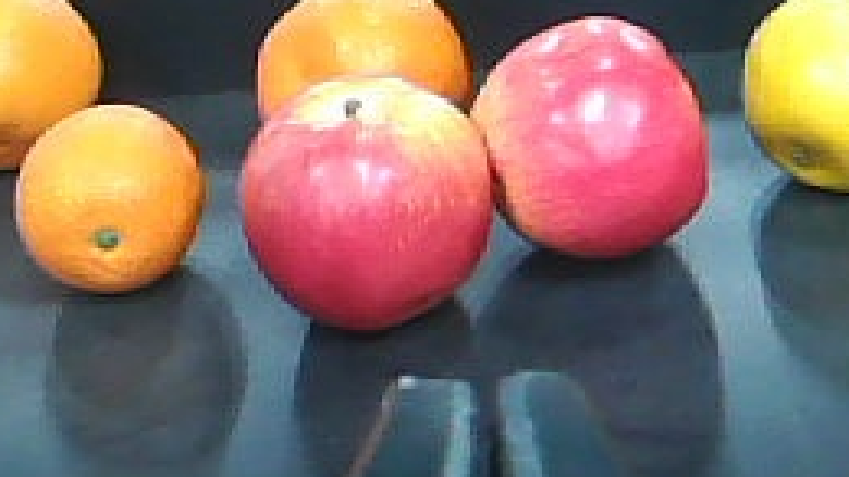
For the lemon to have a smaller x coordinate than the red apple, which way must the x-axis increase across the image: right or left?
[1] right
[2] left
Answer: [2]
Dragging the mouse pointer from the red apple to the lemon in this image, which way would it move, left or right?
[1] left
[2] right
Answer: [2]
